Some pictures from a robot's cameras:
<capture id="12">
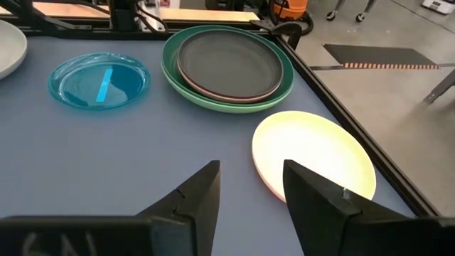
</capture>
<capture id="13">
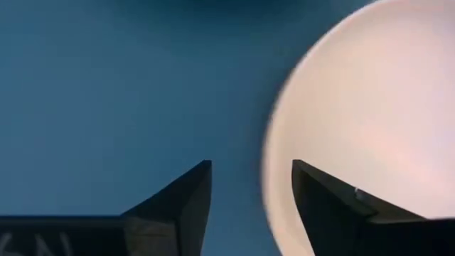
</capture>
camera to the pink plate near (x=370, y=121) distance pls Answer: 13.7 cm
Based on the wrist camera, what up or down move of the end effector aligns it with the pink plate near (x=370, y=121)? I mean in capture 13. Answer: 1.2 cm up
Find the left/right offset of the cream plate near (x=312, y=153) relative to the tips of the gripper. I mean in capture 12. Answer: 12.2 cm right
